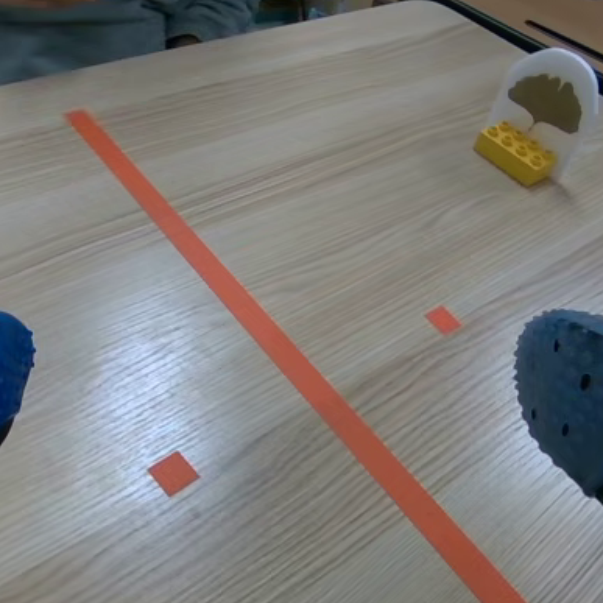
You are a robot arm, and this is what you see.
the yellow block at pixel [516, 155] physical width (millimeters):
38
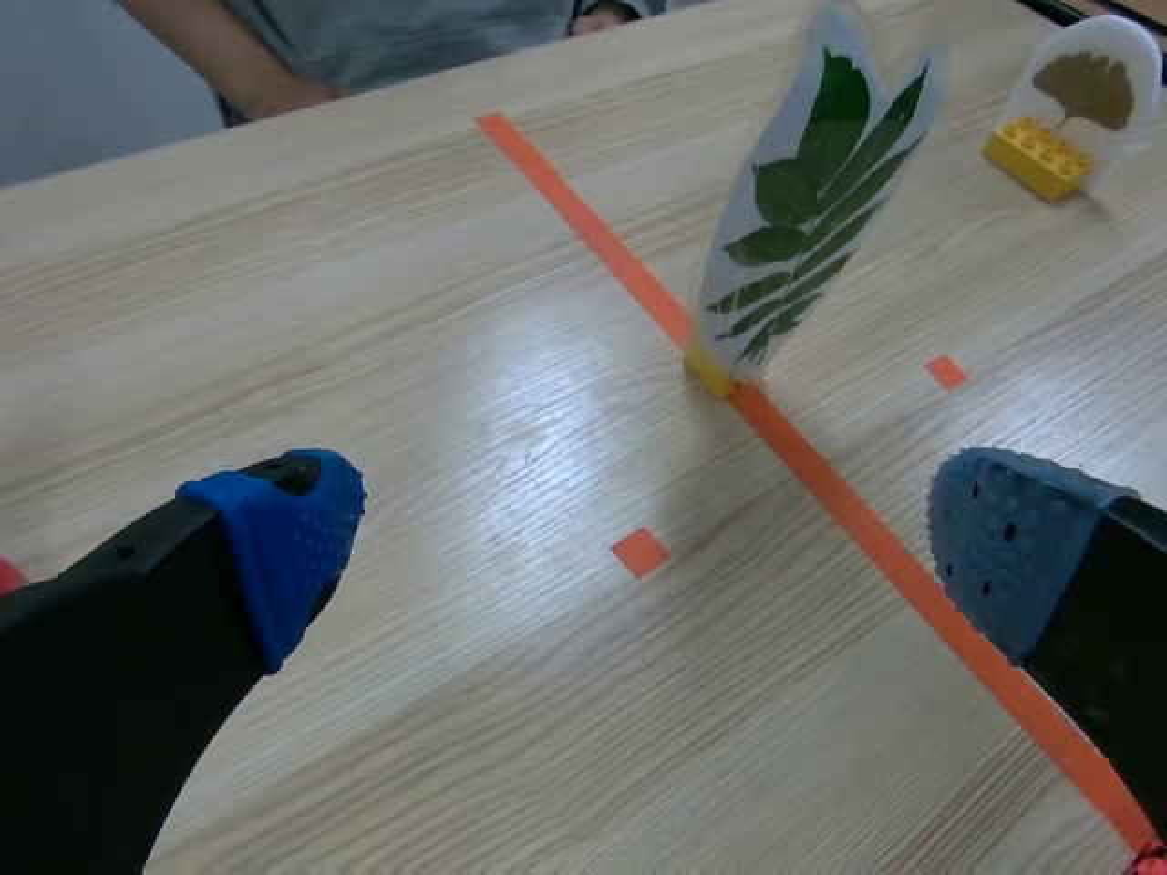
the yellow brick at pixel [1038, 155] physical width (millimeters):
40
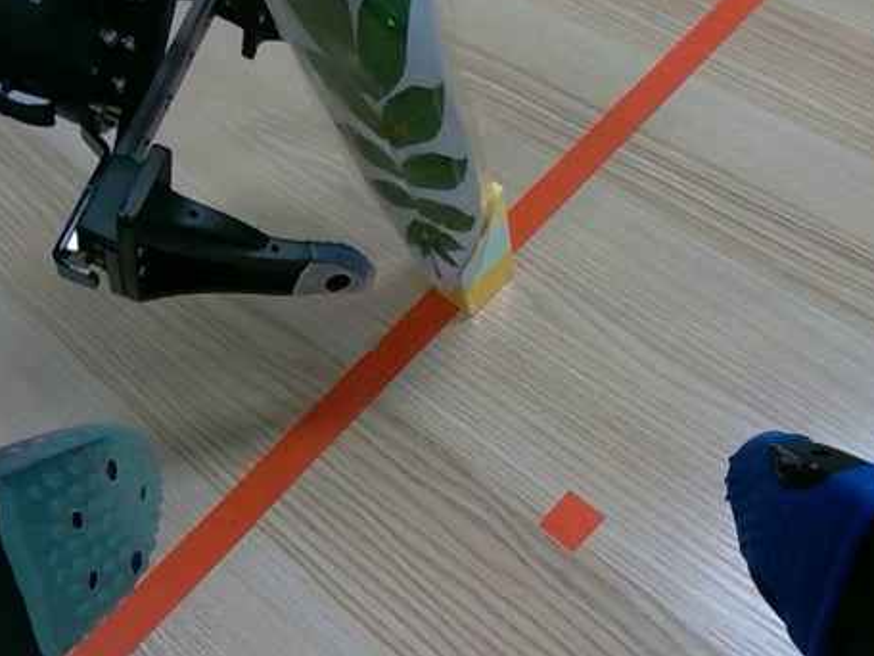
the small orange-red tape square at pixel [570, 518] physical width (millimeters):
20
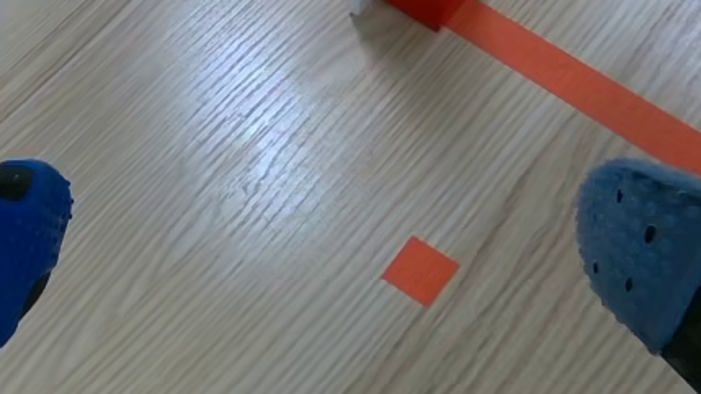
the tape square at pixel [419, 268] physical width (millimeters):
20
